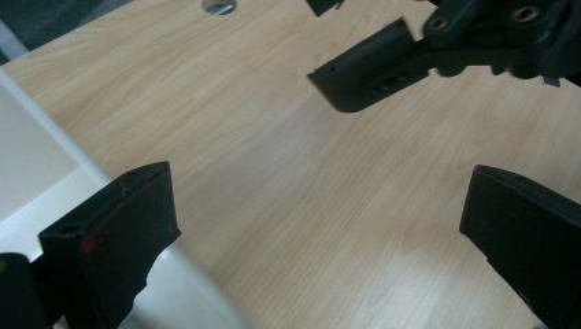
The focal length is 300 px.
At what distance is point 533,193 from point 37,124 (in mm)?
311

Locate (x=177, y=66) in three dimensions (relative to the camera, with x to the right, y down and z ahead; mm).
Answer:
(-141, -123, 369)

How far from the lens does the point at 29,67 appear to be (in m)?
0.35

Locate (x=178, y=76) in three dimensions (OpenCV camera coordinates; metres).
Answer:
(-0.137, -0.109, 0.363)

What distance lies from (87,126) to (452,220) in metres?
0.40

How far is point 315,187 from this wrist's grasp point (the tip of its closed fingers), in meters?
0.20

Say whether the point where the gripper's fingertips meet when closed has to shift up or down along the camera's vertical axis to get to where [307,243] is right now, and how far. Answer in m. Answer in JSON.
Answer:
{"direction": "down", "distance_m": 0.067}

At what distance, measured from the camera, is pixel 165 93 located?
349 mm

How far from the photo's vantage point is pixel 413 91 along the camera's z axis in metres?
0.38

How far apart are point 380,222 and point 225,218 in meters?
0.15

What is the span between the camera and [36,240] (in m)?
0.26

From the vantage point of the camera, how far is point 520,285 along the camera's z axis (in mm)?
72

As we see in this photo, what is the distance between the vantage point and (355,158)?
330mm

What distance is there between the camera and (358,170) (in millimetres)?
323

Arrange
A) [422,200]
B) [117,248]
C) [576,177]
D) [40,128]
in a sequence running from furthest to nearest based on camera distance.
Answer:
[576,177] → [422,200] → [40,128] → [117,248]

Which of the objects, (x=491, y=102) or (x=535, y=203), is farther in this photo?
(x=491, y=102)

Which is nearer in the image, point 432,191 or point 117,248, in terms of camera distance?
point 117,248

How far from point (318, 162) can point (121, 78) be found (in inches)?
10.08

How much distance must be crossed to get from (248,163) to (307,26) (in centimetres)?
23.2

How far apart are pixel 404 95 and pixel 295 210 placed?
0.689 feet

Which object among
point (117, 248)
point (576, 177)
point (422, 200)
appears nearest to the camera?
point (117, 248)

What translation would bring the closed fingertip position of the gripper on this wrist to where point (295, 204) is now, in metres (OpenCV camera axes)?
(-0.005, 0.033, 0.186)

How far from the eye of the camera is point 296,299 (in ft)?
0.85

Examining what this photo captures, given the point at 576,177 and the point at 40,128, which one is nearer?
the point at 40,128

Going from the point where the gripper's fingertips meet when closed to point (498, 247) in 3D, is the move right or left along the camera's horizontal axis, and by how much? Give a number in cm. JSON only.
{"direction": "right", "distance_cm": 4.5}

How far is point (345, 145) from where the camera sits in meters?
0.34

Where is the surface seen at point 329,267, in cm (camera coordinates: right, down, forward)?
(3.6, 9.5, 27.4)
